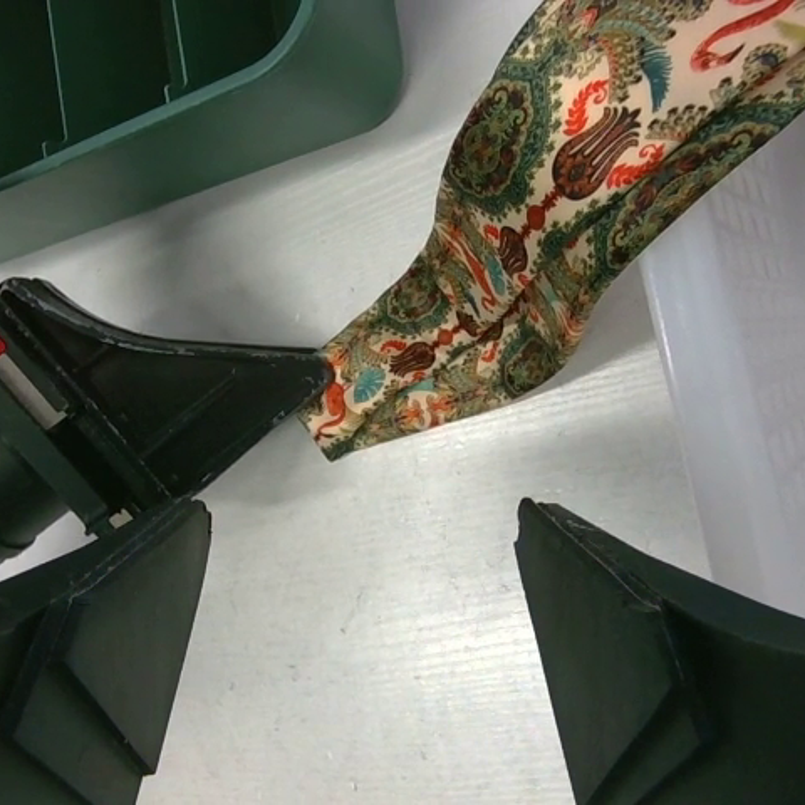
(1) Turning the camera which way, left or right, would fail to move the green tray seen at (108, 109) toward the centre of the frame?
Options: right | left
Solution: right
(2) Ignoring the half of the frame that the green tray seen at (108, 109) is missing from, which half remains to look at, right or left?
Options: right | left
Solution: left
